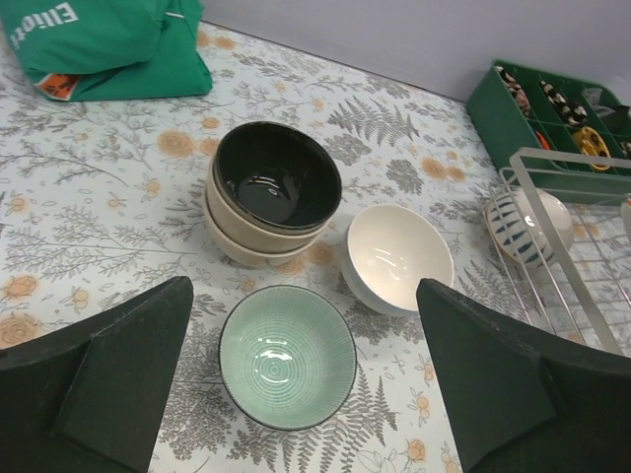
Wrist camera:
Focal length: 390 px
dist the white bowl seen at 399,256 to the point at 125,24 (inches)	15
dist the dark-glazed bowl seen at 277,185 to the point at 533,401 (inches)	12
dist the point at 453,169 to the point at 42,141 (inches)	21
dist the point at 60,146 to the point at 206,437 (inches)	12
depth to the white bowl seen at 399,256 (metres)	0.42
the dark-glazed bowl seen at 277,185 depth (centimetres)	37
